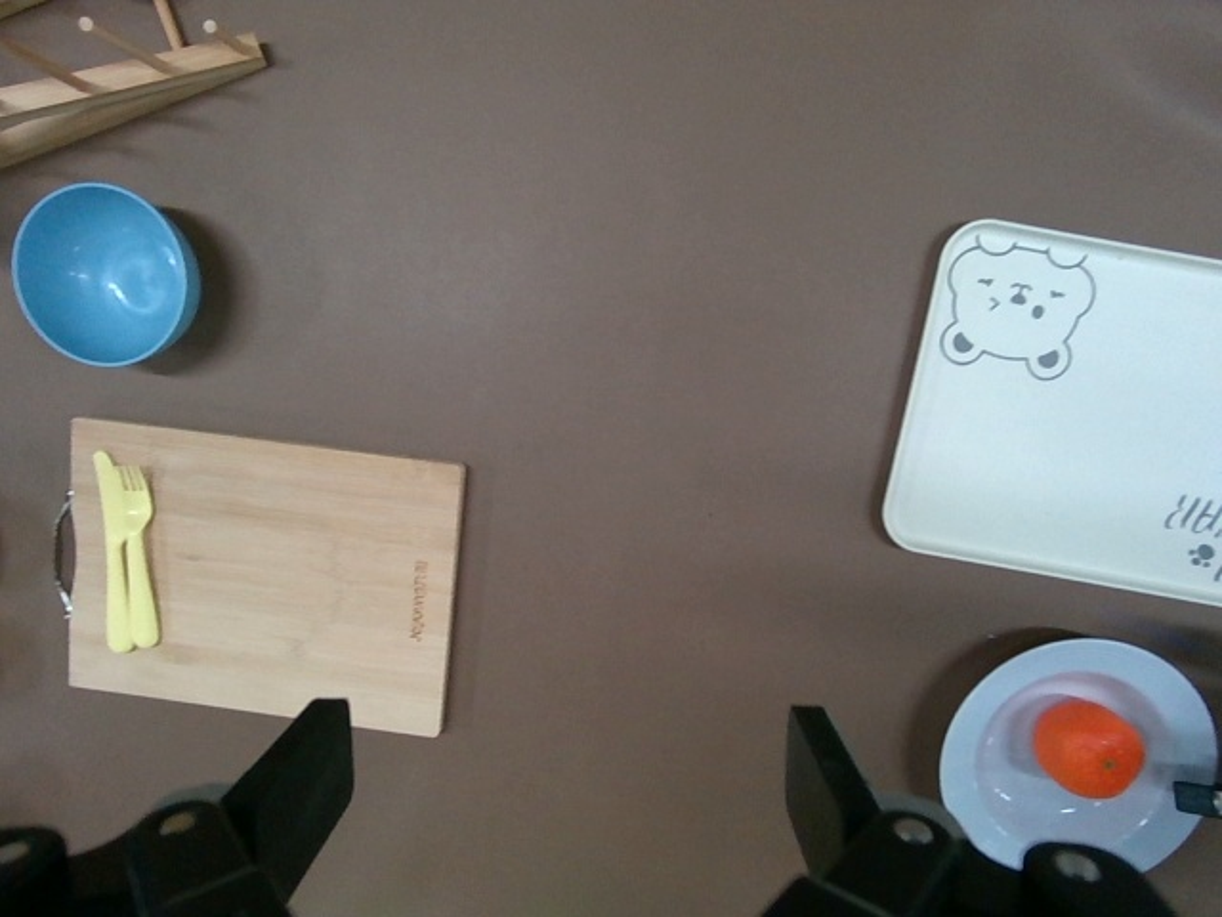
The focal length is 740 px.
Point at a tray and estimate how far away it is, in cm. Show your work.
Pixel: (1058, 453)
Edges: (1048, 573), (1108, 240)
Size in the image = √((1108 − 1048)² + (573 − 240)²) = 338 px
True size ≈ 26.8 cm
Distance = focal length × true size ÷ size in the image = 740 × 26.8 ÷ 338 = 58.7 cm
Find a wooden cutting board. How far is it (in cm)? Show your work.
Pixel: (302, 562)
Edges: (77, 554), (453, 601)
Size in the image = √((453 − 77)² + (601 − 554)²) = 379 px
True size ≈ 32.5 cm
Distance = focal length × true size ÷ size in the image = 740 × 32.5 ÷ 379 = 63.5 cm
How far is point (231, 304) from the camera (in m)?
0.605
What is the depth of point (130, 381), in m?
0.616
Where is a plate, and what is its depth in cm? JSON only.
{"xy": [1007, 803], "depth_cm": 62.6}
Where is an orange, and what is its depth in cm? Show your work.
Pixel: (1089, 746)
Edges: (1061, 786), (1111, 711)
Size in the image = √((1111 − 1061)² + (786 − 711)²) = 90 px
True size ≈ 7.1 cm
Distance = focal length × true size ÷ size in the image = 740 × 7.1 ÷ 90 = 58.4 cm
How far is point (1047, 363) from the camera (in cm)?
58.5
